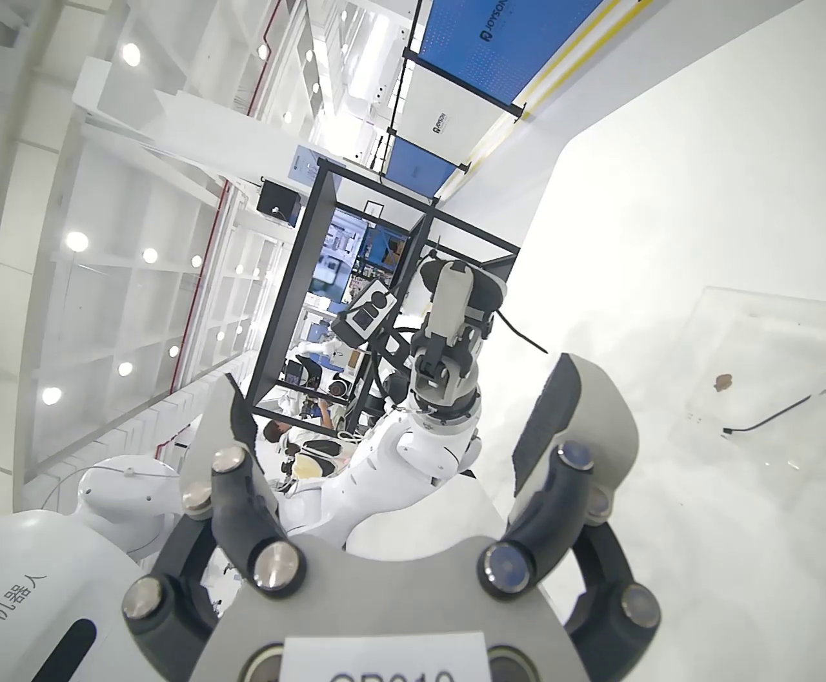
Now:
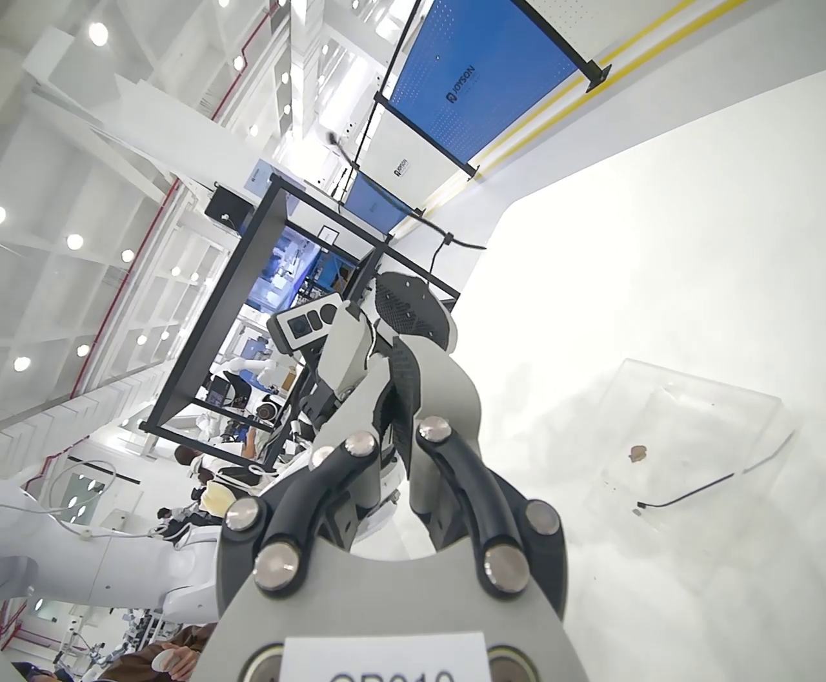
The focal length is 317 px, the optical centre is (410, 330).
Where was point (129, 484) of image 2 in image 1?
hidden
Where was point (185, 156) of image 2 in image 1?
[231, 156]
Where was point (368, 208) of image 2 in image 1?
[410, 174]
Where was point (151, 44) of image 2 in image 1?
[180, 53]
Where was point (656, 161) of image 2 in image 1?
[723, 71]
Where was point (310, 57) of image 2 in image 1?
[331, 28]
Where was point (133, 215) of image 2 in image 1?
[195, 222]
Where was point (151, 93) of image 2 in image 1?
[190, 102]
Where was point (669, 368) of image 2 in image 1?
[753, 292]
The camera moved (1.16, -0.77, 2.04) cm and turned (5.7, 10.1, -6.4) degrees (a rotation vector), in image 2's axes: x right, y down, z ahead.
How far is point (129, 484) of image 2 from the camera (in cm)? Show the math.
Same point in image 1: hidden, so can't triangulate
Depth ≈ 346.4 cm
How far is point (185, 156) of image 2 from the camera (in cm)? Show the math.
Same point in image 1: (231, 156)
Lens distortion: too large to triangulate
Depth ≈ 271.0 cm
